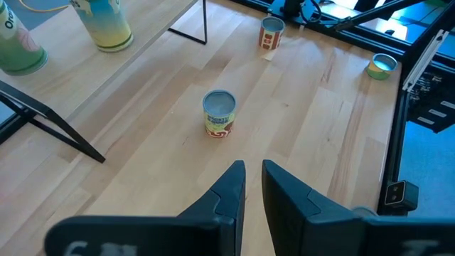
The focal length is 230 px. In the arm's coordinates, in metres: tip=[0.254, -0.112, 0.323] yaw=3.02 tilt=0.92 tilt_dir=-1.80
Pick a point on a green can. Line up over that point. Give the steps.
Green can: at (23, 54)
Going straight down, the gripper lands at: (208, 245)
Error right in the image ~ -0.302 m
Error up in the image ~ 0.239 m
Image right, in the arm's axes = (cos(yaw), sin(yaw)) = (cos(3.02), sin(3.02)) = (-0.993, 0.121)
Image up, in the arm's axes = (-sin(yaw), cos(yaw)) = (-0.121, -0.993)
Move = error right * image right + error up * image up = -0.302 * (-0.993, 0.121) + 0.239 * (-0.121, -0.993) = (0.271, -0.274) m
New position = tip + move = (0.254, -0.112) + (0.271, -0.274) = (0.525, -0.386) m
Distance to move = sqrt(0.271**2 + (-0.274)**2) = 0.385 m
Lined up before the move (within 0.02 m)? 0.385 >= 0.02, so no
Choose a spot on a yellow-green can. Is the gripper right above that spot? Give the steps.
Yellow-green can: at (218, 102)
Going straight down, the gripper lands at: (208, 245)
Error right in the image ~ 0.003 m
Error up in the image ~ 0.242 m
Image right, in the arm's axes = (cos(yaw), sin(yaw)) = (cos(3.02), sin(3.02)) = (-0.993, 0.121)
Image up, in the arm's axes = (-sin(yaw), cos(yaw)) = (-0.121, -0.993)
Move = error right * image right + error up * image up = 0.003 * (-0.993, 0.121) + 0.242 * (-0.121, -0.993) = (-0.032, -0.240) m
New position = tip + move = (0.254, -0.112) + (-0.032, -0.240) = (0.222, -0.352) m
Distance to move = sqrt((-0.032)**2 + (-0.240)**2) = 0.242 m
Lined up (within 0.02 m)? 0.242 >= 0.02, so no
